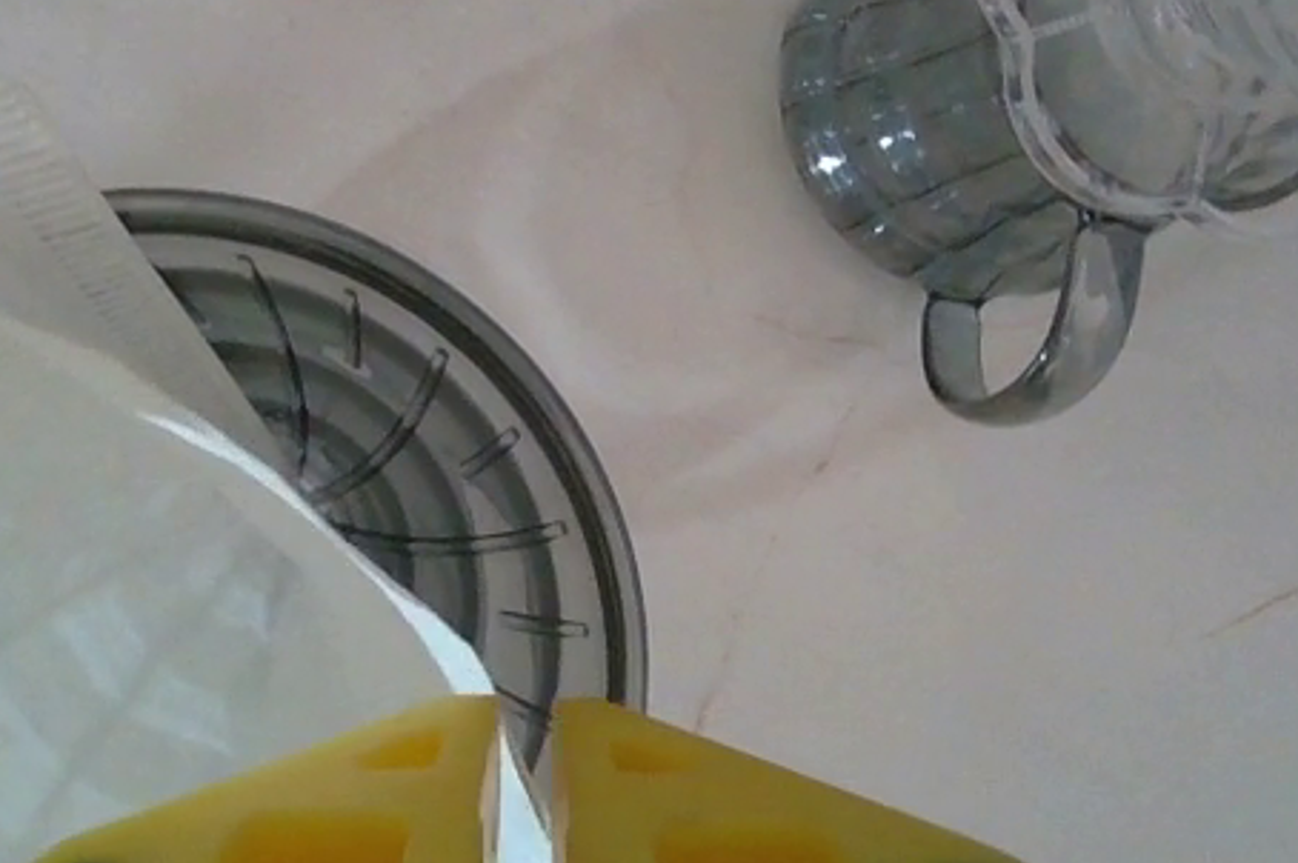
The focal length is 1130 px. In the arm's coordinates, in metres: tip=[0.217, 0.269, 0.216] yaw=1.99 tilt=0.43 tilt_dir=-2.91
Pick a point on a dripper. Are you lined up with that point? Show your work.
Dripper: pixel (430, 467)
Spot straight below the gripper: (492, 593)
Offset right in the image ≈ -0.008 m
Offset up in the image ≈ 0.014 m
Image right, in the arm's axes = (cos(yaw), sin(yaw)) = (cos(1.99), sin(1.99)) = (-0.407, 0.913)
Image up, in the arm's axes = (-sin(yaw), cos(yaw)) = (-0.913, -0.407)
Move = offset right × image right + offset up × image up = -0.008 × (-0.407, 0.913) + 0.014 × (-0.913, -0.407) = (-0.010, -0.013) m
Goal = tip + move = (0.217, 0.269) + (-0.010, -0.013) = (0.207, 0.256) m
Distance to move = √((-0.010)² + (-0.013)²) = 0.016 m
Lined up (within 0.02 m)? 0.016 < 0.02, so yes
